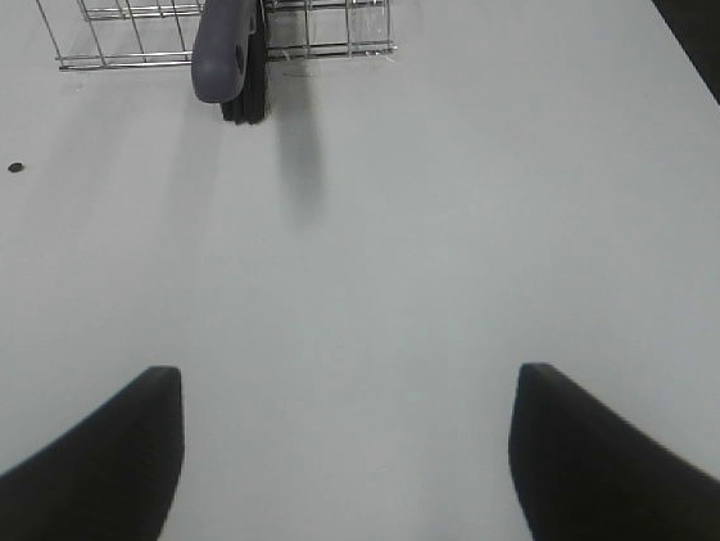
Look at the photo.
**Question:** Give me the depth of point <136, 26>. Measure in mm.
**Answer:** 591 mm

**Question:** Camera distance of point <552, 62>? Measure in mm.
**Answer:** 563 mm

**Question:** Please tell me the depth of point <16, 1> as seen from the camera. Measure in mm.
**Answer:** 631 mm

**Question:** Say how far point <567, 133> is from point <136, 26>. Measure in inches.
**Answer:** 15.7 in

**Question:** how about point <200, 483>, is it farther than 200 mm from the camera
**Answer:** yes

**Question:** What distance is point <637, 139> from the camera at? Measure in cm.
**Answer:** 50.2 cm

